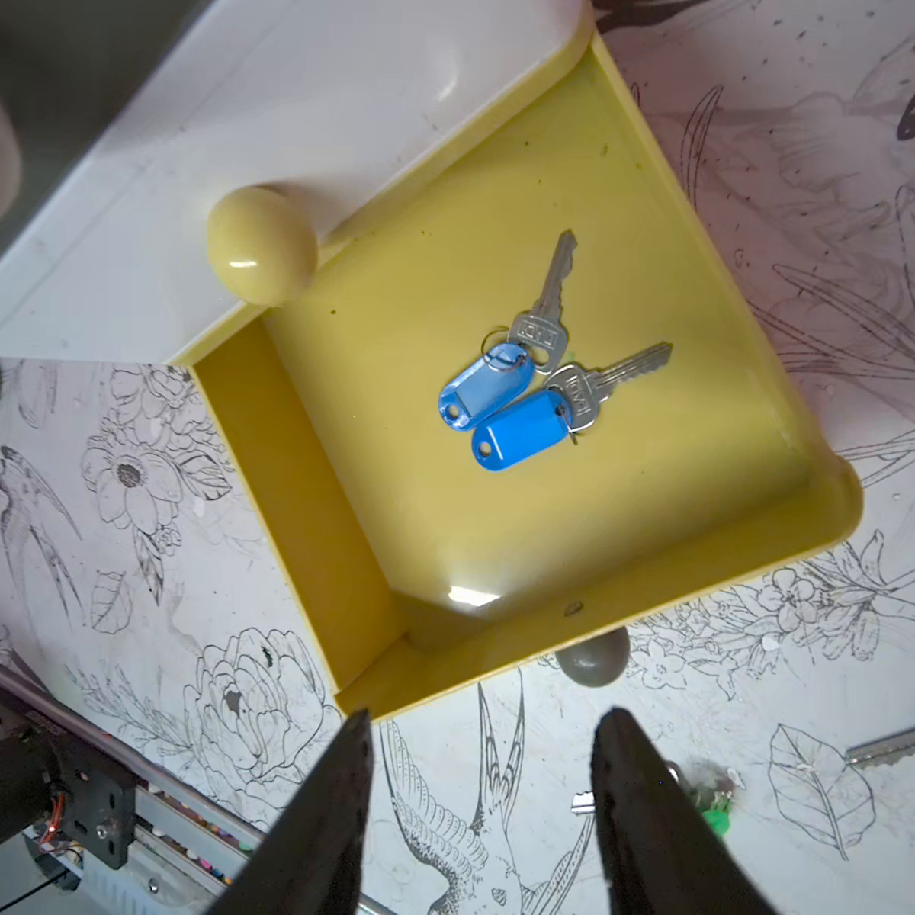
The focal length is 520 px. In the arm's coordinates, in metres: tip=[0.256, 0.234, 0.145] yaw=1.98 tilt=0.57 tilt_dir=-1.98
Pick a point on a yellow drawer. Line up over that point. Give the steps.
Yellow drawer: pixel (560, 546)
Going straight down, the gripper lands at: (617, 560)
Gap right in the image ≈ -0.026 m
Gap up in the image ≈ 0.004 m
Image right, in the arm's axes = (cos(yaw), sin(yaw)) = (cos(1.98), sin(1.98)) = (-0.398, 0.917)
Image up, in the arm's axes = (-sin(yaw), cos(yaw)) = (-0.917, -0.398)
Move = gap right × image right + gap up × image up = -0.026 × (-0.398, 0.917) + 0.004 × (-0.917, -0.398) = (0.007, -0.025) m
Target = tip + move = (0.256, 0.234) + (0.007, -0.025) = (0.263, 0.209) m
Distance to move = √(0.007² + (-0.025)²) = 0.026 m
Already lined up (within 0.02 m)? 0.026 ≥ 0.02, so no
